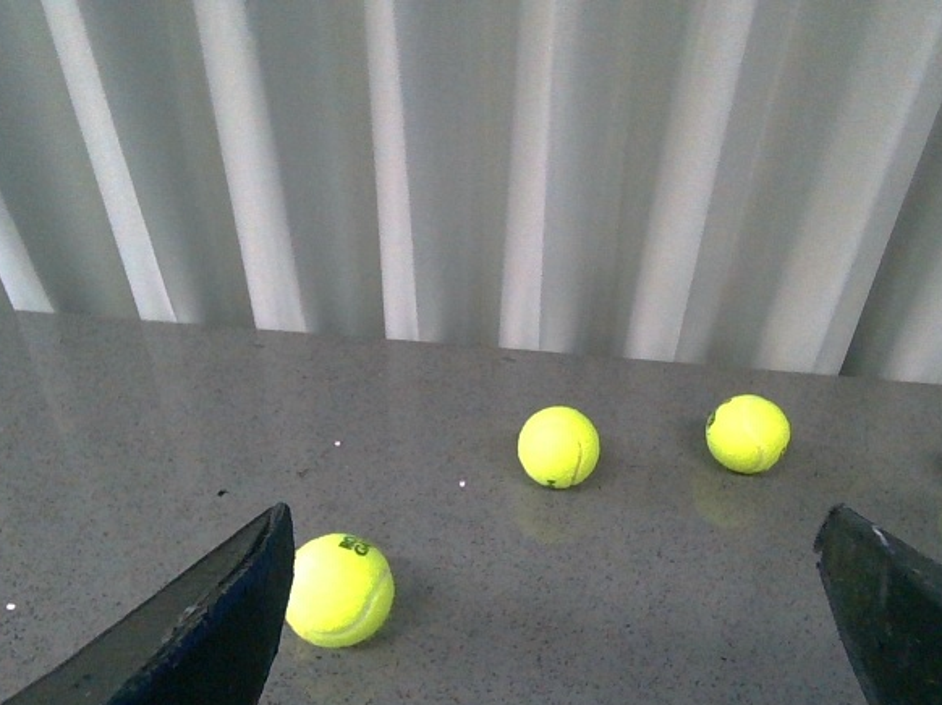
- What's the image-vertical offset of the yellow ball located at (340, 597) from the gripper's line in the wrist camera in centimetres? Number only. Count up as positive.
= -20.9
- If the end effector travels 11 centimeters straight along where it's pointed, does it stop short of the yellow ball located at (340, 597)? (yes/no)
= yes
- Q: lateral offset of the yellow ball located at (340, 597) from the end effector's fingertips. Measure in centimetres. Number only. Positive means left.
= +9.4
